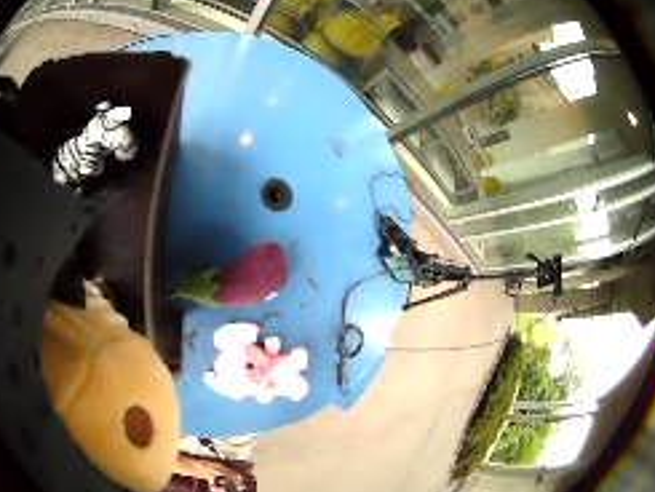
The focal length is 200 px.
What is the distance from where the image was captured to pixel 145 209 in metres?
0.252

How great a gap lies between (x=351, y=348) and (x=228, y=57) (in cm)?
84.8

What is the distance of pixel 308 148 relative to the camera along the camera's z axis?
477mm

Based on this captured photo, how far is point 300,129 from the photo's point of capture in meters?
0.468

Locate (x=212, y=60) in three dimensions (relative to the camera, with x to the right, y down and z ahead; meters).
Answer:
(-0.283, -0.470, 0.325)

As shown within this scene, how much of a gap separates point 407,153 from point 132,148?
190.1 cm

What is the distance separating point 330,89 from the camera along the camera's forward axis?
0.556 metres

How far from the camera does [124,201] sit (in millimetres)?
228

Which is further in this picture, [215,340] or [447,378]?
[447,378]

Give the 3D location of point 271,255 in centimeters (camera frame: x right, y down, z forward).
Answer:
(-9.3, 1.7, 32.9)

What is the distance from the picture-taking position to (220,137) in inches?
13.59

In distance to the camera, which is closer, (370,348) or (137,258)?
(137,258)

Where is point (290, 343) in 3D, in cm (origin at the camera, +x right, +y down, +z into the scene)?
(-7.4, 20.7, 40.1)

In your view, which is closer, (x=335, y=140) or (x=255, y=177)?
(x=255, y=177)

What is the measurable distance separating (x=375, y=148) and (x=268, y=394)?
747 millimetres

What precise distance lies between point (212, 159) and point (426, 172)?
75.51 inches

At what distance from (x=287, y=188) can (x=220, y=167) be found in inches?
5.85

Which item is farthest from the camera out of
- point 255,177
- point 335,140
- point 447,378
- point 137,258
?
point 447,378

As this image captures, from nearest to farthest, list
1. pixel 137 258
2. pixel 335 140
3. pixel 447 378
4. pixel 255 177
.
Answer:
pixel 137 258, pixel 255 177, pixel 335 140, pixel 447 378

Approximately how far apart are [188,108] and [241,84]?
16.0 centimetres

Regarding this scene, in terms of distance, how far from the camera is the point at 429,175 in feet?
5.819

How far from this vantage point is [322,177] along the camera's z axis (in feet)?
1.617

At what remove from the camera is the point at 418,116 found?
46.61 inches
